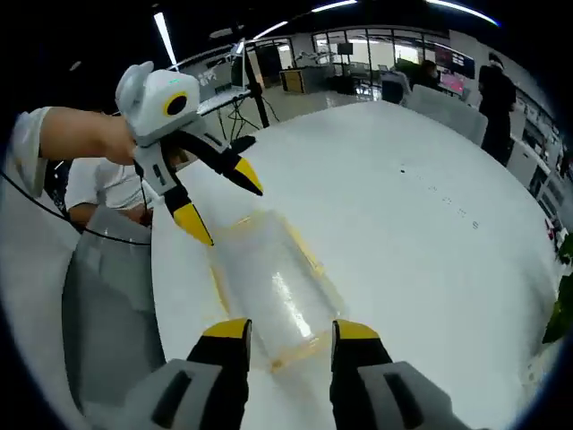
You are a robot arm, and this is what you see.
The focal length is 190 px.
In this photo, does point (164, 116) lie less than 60 millimeters from the point the shot was taken from?
Answer:
No
Tell me the distance between point (164, 116) and point (325, 202). Answer in millimeters.
Answer:
The 3D distance between point (164, 116) and point (325, 202) comes to 292 millimeters.
Camera distance of point (329, 217)? Answer in millimeters.
Answer:
The distance from the camera to point (329, 217) is 320 millimeters.
